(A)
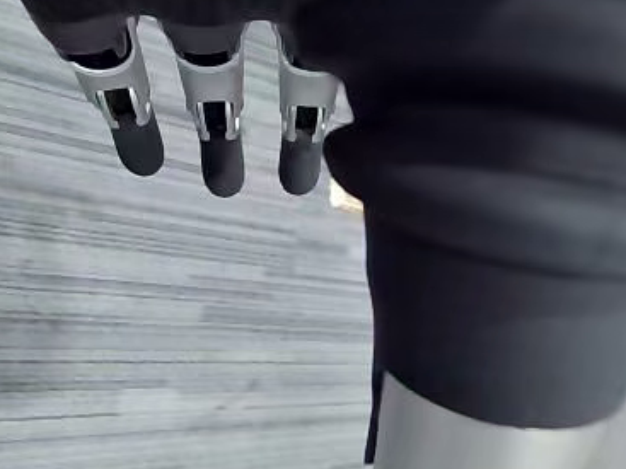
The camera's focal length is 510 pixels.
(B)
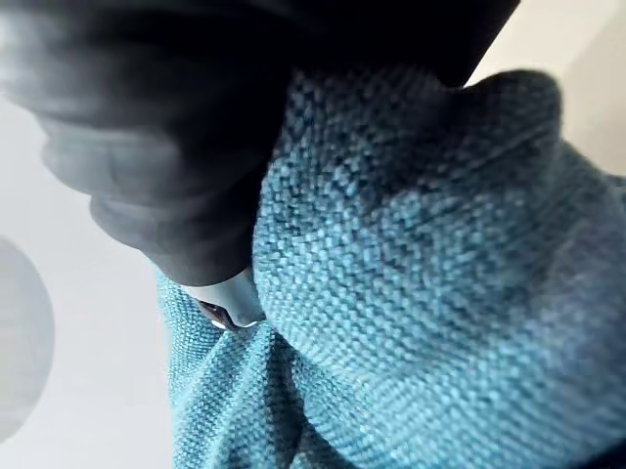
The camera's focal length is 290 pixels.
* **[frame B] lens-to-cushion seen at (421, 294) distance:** 56 mm
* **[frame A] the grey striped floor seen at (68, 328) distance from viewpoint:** 579 mm
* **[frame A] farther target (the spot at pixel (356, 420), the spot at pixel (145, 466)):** the spot at pixel (356, 420)
